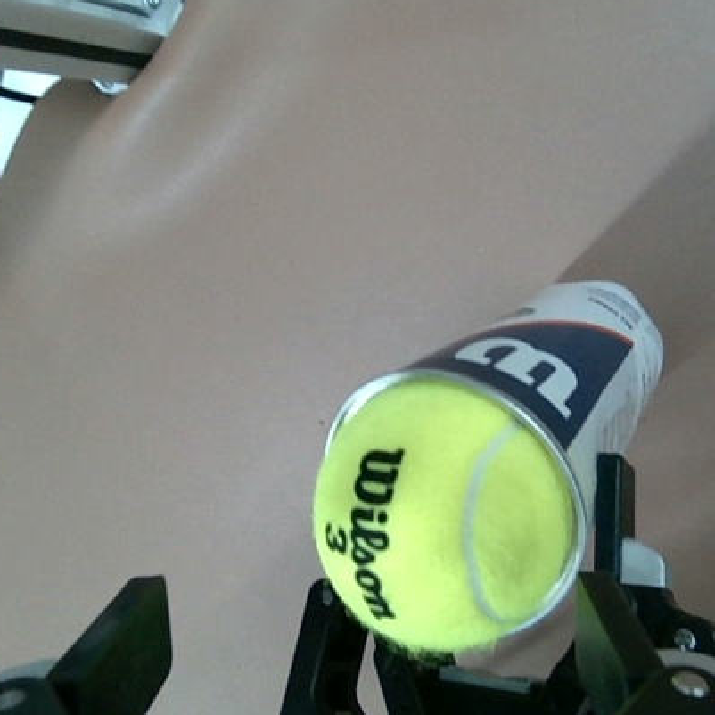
The tennis ball located at (444, 526) has a width of 67 mm.
The range from the camera to the can located at (571, 362) is 214 mm.
